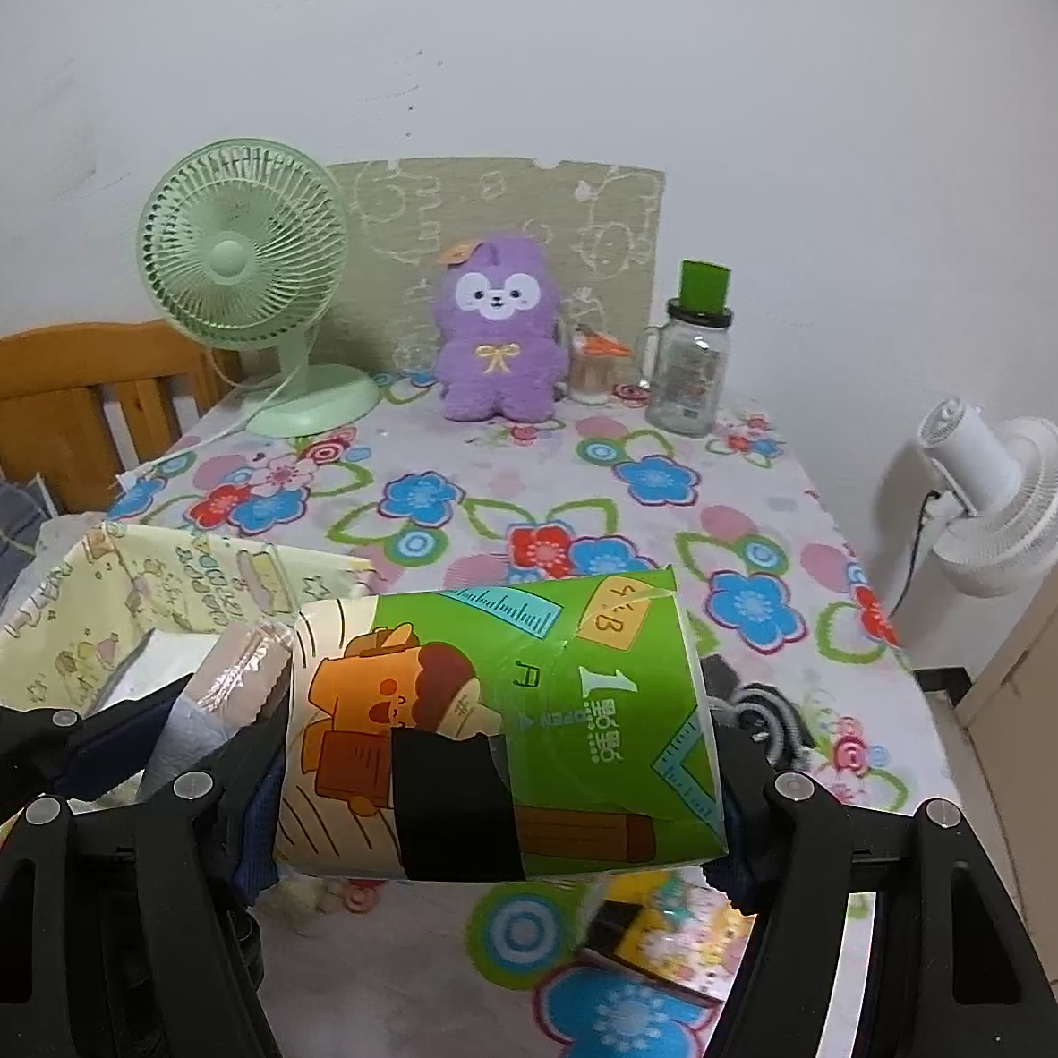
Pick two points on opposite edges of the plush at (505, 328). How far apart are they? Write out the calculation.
True span ≈ 12.7 cm
Endpoints: (438, 331), (555, 327)
Apparent span = √((555 - 438)² + (331 - 327)²) = 117 px
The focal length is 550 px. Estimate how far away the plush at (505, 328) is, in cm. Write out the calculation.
Depth = focal length · true span / apparent span = 550 · 12.7 / 117 = 59.7 cm
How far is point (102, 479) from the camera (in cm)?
81.5
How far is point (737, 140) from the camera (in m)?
0.482
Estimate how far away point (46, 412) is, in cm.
72.7
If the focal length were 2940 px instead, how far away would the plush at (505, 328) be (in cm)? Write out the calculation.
Depth = focal length · true span / apparent span = 2940 · 12.7 / 117 = 319.1 cm
